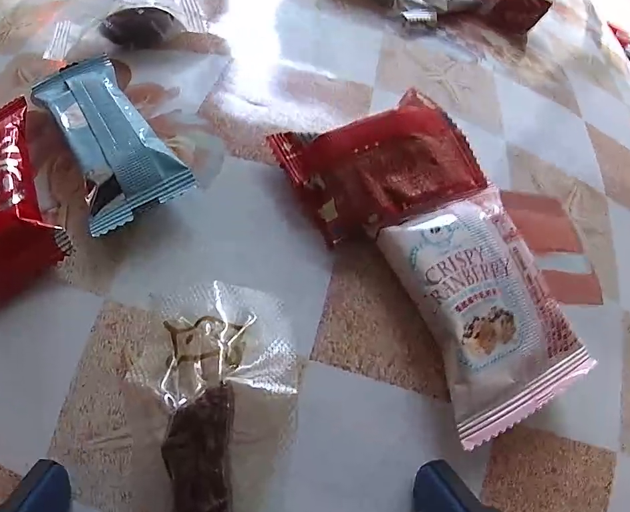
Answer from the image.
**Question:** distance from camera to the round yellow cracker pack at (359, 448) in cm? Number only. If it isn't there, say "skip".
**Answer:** skip

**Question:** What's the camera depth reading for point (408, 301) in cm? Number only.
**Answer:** 13.5

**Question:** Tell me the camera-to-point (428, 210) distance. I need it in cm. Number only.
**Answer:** 13.7

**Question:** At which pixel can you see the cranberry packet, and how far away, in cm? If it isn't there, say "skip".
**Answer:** (490, 316), 12.0 cm

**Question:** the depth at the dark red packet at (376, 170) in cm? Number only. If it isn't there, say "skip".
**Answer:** 13.6

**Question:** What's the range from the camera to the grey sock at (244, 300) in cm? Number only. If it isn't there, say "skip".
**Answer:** skip

